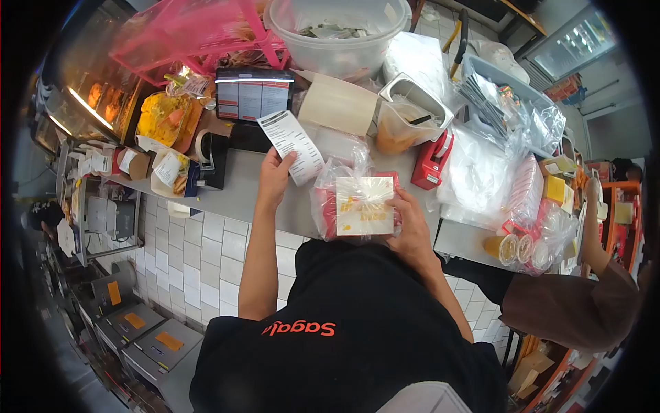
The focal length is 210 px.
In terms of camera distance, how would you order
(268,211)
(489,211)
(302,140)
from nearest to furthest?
(268,211) → (302,140) → (489,211)

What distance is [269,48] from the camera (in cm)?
38.8

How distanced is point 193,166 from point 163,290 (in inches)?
74.66

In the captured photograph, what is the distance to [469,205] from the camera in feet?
1.640

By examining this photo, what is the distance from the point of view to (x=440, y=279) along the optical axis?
1.140 feet

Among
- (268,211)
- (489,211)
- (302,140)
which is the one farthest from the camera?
(489,211)

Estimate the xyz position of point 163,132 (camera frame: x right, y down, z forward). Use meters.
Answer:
(-0.570, -0.231, 0.502)

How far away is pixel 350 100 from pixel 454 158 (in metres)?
0.326

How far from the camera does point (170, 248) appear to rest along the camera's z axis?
4.724 feet

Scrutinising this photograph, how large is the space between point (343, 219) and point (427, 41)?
0.666m

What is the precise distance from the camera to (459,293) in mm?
1367

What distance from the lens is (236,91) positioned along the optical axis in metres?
0.487

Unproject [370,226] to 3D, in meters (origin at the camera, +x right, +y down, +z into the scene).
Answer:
(0.065, 0.046, 0.389)

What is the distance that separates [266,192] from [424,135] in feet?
1.116

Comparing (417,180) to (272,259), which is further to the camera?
(417,180)

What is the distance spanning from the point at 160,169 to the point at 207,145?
17.2cm

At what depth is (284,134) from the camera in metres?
0.443

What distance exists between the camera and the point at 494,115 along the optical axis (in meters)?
0.444

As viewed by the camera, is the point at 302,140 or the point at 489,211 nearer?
the point at 302,140

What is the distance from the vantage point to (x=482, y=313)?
1.356m

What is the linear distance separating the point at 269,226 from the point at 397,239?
0.817 feet

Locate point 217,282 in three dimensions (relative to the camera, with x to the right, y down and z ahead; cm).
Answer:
(-95.3, 64.9, 142.8)
